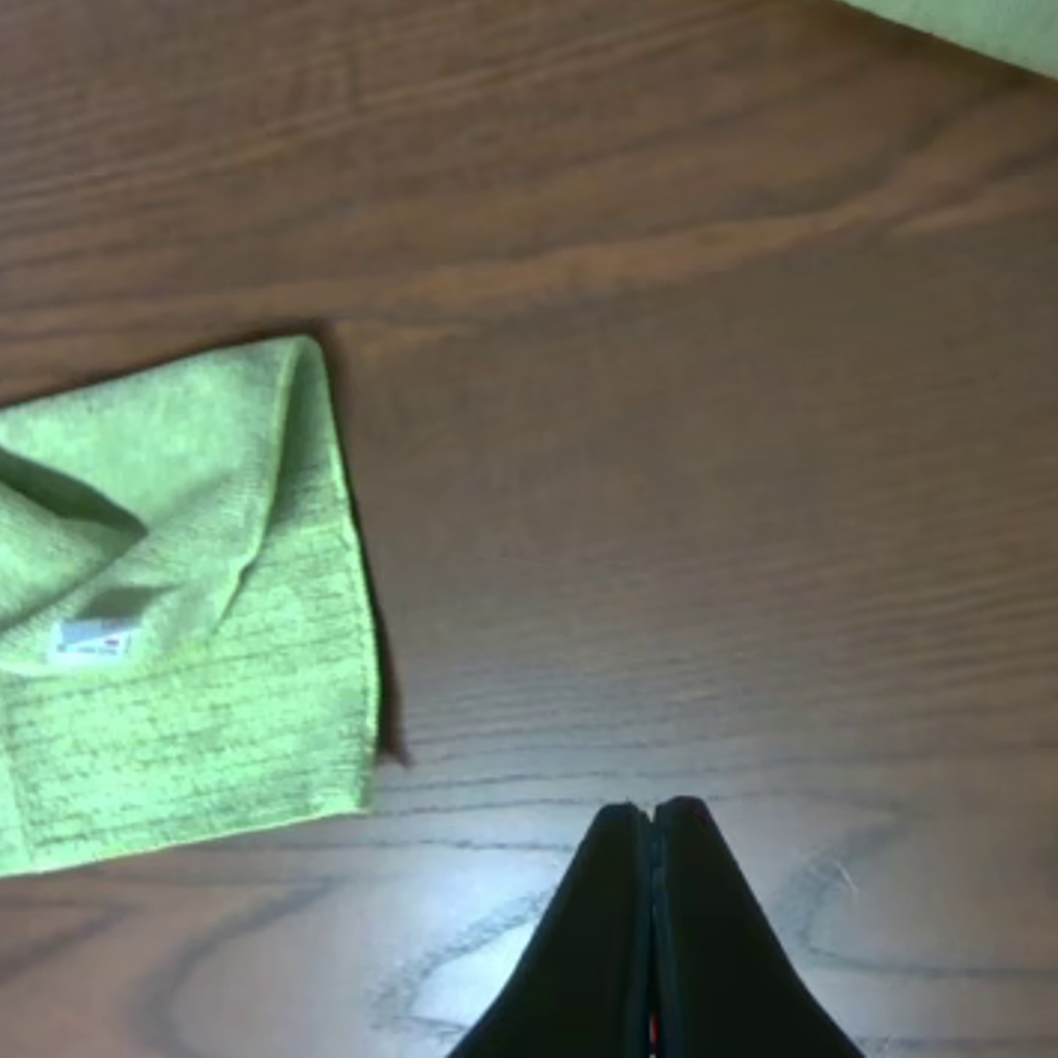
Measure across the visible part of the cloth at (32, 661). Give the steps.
True span ≈ 17.1 cm
Opposite edges: (26, 407), (37, 869)
Span in pixels = √((37 − 26)² + (869 − 407)²) = 462 px
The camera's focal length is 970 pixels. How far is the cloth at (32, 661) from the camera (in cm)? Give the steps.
Distance = focal length × true span ÷ span in pixels = 970 × 17.1 ÷ 462 = 35.9 cm
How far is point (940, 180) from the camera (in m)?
0.298
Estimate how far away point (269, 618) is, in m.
0.338
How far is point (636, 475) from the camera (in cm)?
31.6
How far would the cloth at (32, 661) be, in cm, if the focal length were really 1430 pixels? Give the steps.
Distance = focal length × true span ÷ span in pixels = 1430 × 17.1 ÷ 462 = 52.9 cm
